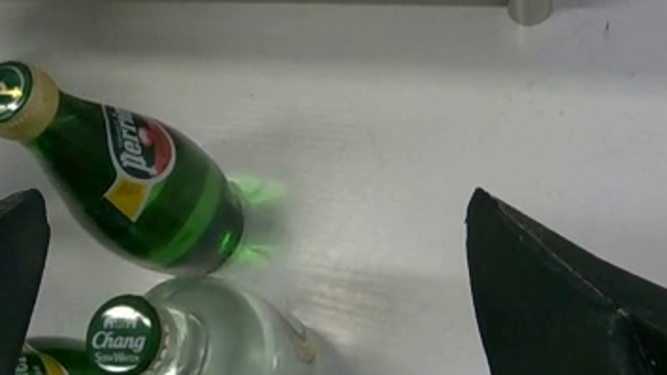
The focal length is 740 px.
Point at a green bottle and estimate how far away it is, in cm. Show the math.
Location: (140, 185)
Opposite edges: (80, 221), (134, 113)
Span in pixels = √((134 − 80)² + (221 − 113)²) = 121 px
Actual span ≈ 5.2 cm
Distance = focal length × actual span ÷ span in pixels = 740 × 5.2 ÷ 121 = 31.8 cm
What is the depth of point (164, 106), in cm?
46.8
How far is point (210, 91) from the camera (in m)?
0.462
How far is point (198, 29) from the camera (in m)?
0.482
